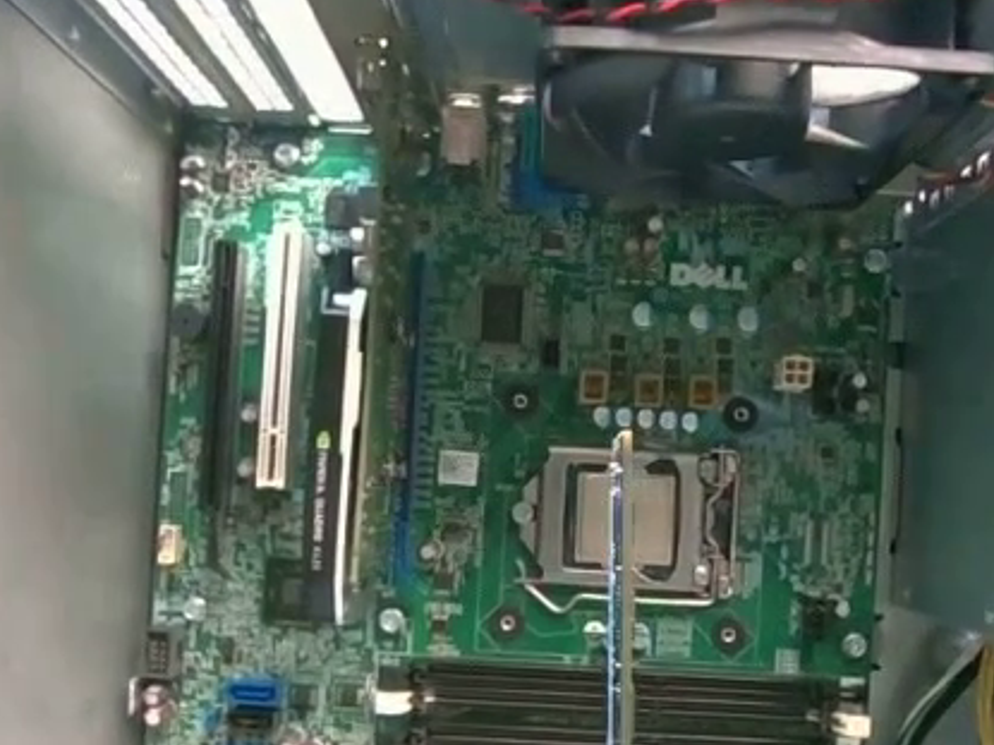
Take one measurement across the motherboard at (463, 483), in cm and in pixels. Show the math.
Real span ≈ 24.4 cm
Edge pixels: (161, 468), (879, 505)
Apparent span = √((879 − 161)² + (505 − 468)²) = 719 px
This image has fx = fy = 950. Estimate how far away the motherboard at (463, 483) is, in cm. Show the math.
Depth = focal length × real span / apparent span = 950 × 24.4 / 719 = 32.2 cm
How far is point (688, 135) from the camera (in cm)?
22.7
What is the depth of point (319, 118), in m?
0.317
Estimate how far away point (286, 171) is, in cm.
32.2
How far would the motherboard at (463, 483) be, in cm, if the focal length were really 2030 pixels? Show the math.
Depth = focal length × real span / apparent span = 2030 × 24.4 / 719 = 68.9 cm
